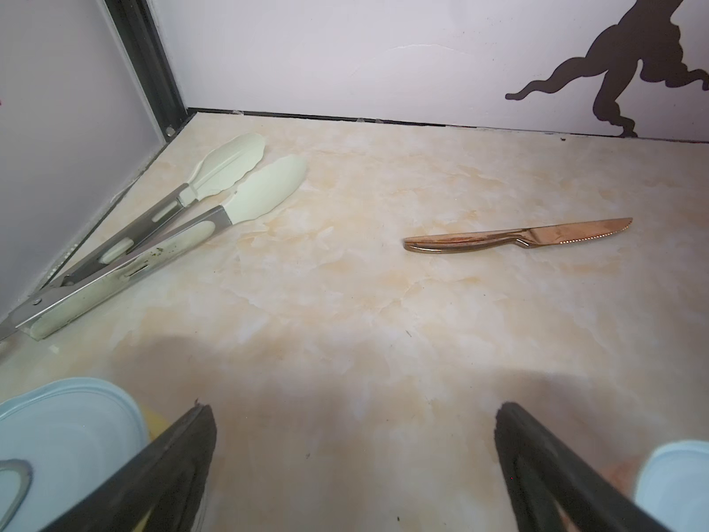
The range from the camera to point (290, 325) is 0.201 m.
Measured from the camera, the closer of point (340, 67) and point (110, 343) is point (110, 343).
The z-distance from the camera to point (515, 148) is 0.354 m.
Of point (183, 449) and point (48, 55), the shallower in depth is point (183, 449).
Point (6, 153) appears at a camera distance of 0.237 m.
